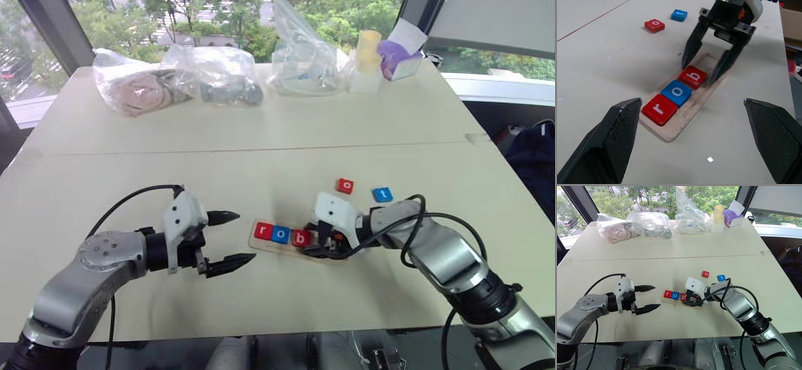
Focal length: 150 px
- the wooden tray at (683, 116) z distance from camera: 0.180 meters.
- z offset pixel (657, 20) from pixel (762, 116): 0.228 meters.
- 3D dist pixel (789, 143) to the wooden tray at (683, 116): 0.125 meters.
- pixel (626, 134) depth estimate: 0.076 meters.
- Distance (pixel (571, 41), pixel (708, 55)): 0.239 meters.
